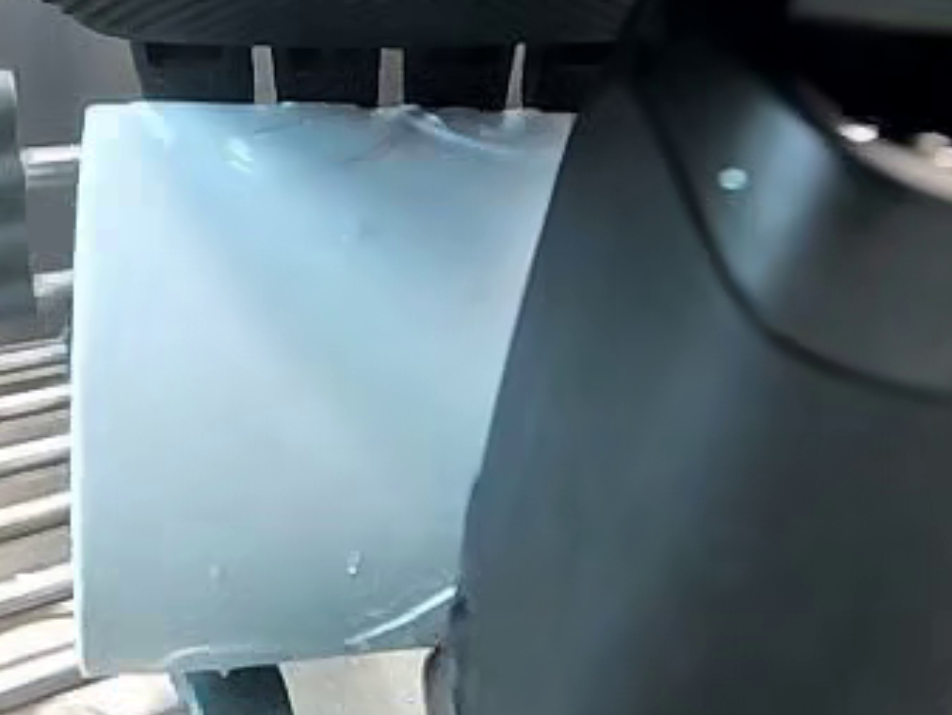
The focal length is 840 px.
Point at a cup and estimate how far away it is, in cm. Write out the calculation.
Position in the image: (261, 377)
Endpoints: (305, 658), (323, 107)
Size in the image = √((323 − 305)² + (658 − 107)²) = 551 px
Real size ≈ 5.8 cm
Distance = focal length × real size / size in the image = 840 × 5.8 / 551 = 8.8 cm
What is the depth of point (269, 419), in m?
0.085
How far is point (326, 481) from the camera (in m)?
0.086
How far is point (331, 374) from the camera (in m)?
0.086
